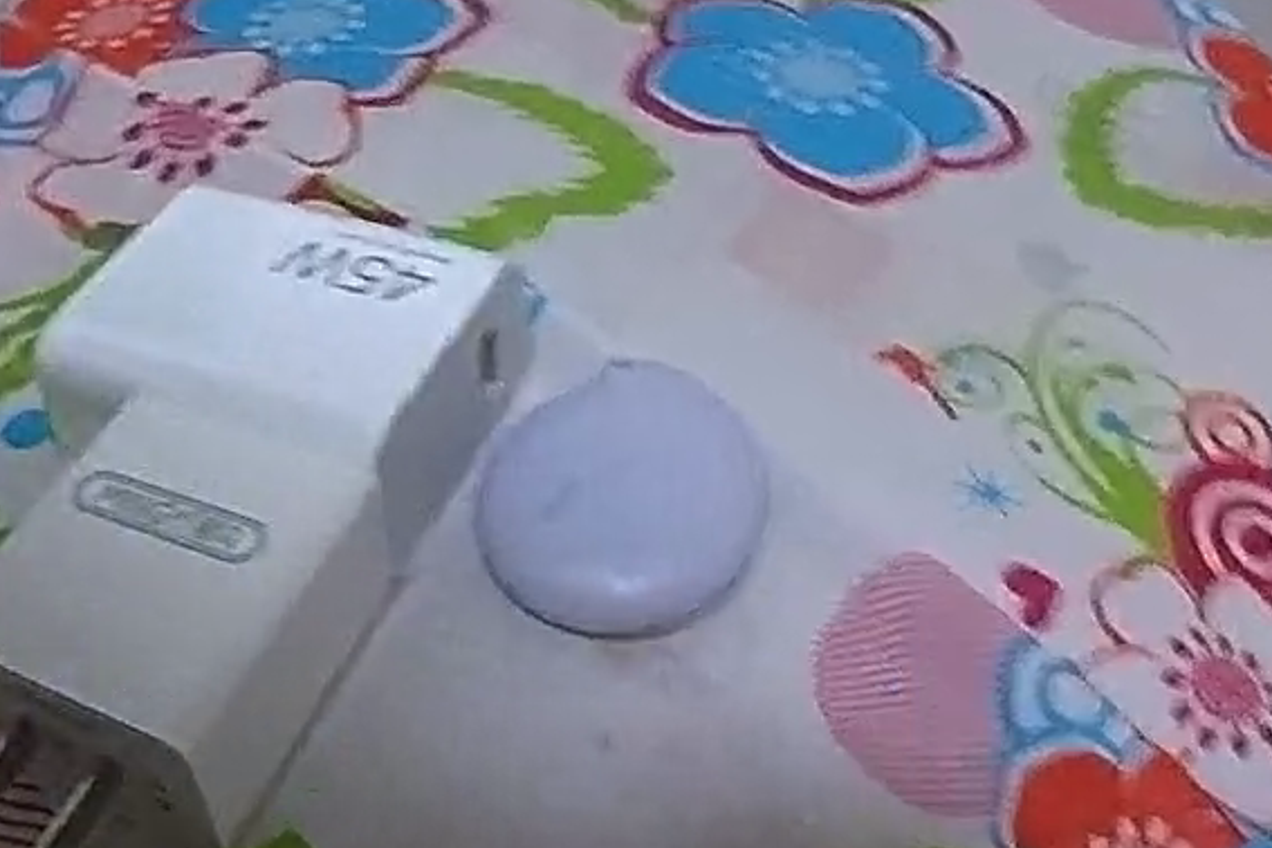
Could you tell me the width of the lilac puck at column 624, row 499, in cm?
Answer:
About 4.1 cm.
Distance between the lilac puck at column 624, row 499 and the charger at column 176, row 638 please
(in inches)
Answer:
About 2.5 in.
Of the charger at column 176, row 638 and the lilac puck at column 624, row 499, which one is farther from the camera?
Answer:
The lilac puck.
